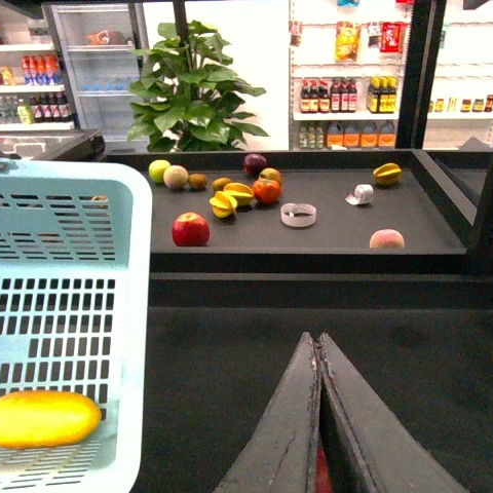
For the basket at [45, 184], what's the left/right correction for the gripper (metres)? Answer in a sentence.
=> The left/right gap between the gripper fingers and the basket at [45, 184] measures 0.216 m to the left.
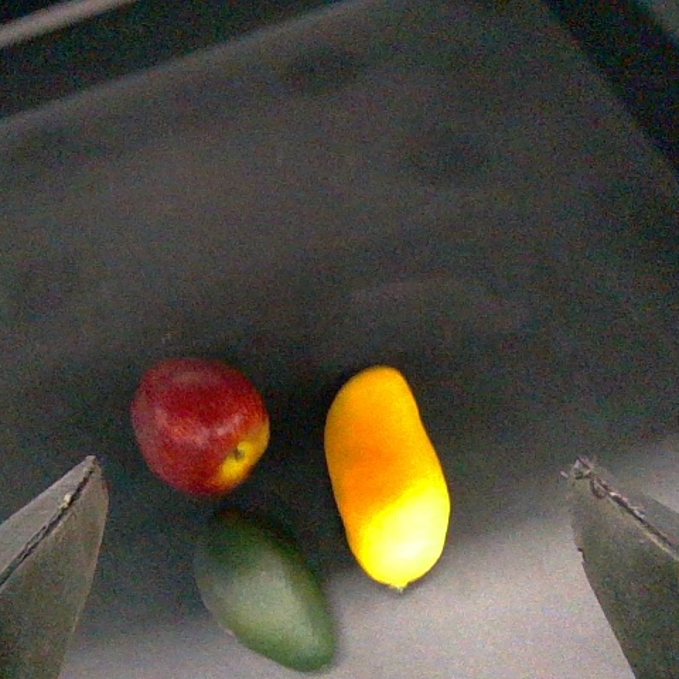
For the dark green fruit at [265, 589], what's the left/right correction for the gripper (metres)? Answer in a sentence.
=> The left/right gap between the gripper fingers and the dark green fruit at [265, 589] measures 0.014 m to the left.
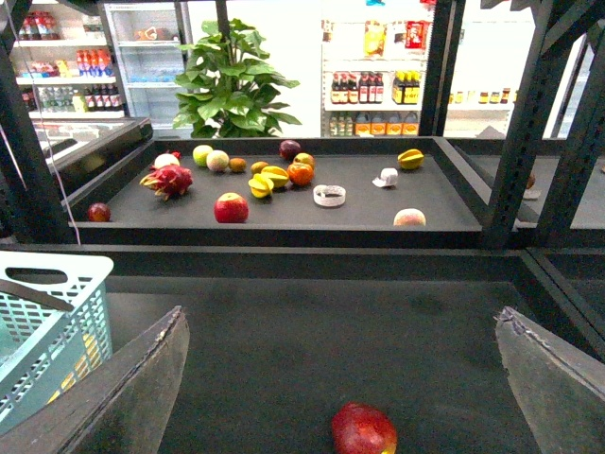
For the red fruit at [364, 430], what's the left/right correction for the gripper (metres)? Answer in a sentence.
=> The left/right gap between the gripper fingers and the red fruit at [364, 430] measures 0.069 m to the right.
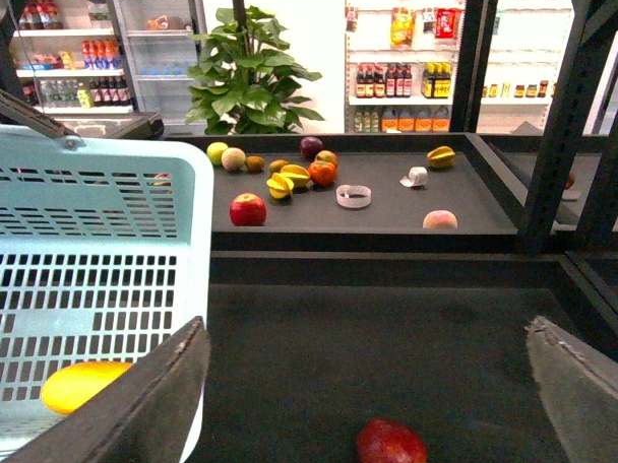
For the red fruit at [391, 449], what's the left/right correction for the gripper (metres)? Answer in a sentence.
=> The left/right gap between the gripper fingers and the red fruit at [391, 449] measures 0.069 m to the right.
